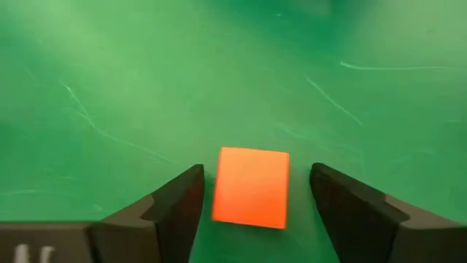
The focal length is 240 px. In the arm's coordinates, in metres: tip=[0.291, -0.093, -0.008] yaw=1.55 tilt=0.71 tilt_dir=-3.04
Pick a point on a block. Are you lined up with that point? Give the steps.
Block: at (252, 180)
Where the gripper would land if it went straight down: (257, 172)
Offset right in the image ≈ -0.002 m
Offset up in the image ≈ -0.007 m
Image right, in the arm's axes = (cos(yaw), sin(yaw)) = (cos(1.55), sin(1.55)) = (0.021, 1.000)
Image up, in the arm's axes = (-sin(yaw), cos(yaw)) = (-1.000, 0.021)
Move = offset right * image right + offset up * image up = -0.002 * (0.021, 1.000) + (-0.007) * (-1.000, 0.021) = (0.007, -0.002) m
Target = tip + move = (0.291, -0.093) + (0.007, -0.002) = (0.298, -0.095) m
Length of the move = sqrt(0.007^2 + (-0.002)^2) = 0.007 m
Lined up (within 0.02 m)? 0.007 < 0.02, so yes
